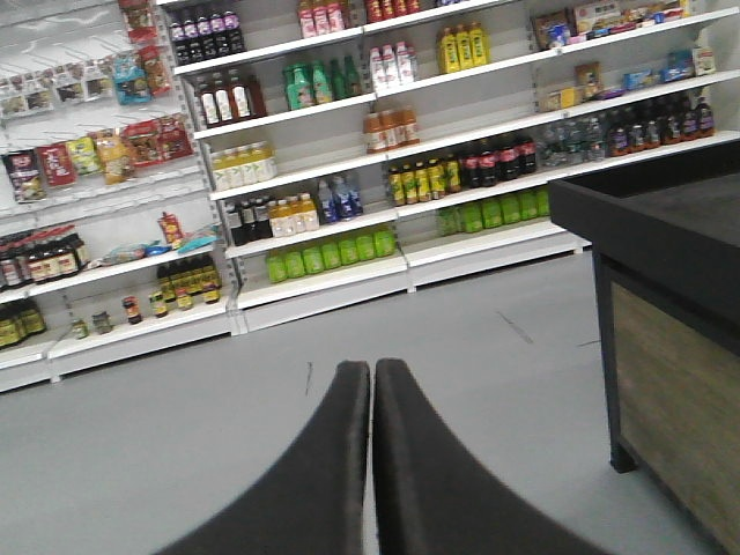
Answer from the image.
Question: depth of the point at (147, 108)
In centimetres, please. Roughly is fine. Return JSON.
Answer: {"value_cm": 292}

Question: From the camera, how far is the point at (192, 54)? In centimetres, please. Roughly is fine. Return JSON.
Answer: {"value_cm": 265}

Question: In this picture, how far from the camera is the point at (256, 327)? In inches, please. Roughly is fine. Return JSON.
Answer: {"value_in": 113}

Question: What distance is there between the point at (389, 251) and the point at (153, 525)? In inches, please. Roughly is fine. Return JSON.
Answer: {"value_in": 70}

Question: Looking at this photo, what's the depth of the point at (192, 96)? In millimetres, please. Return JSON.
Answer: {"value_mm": 2898}

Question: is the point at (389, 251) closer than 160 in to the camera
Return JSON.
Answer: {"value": true}

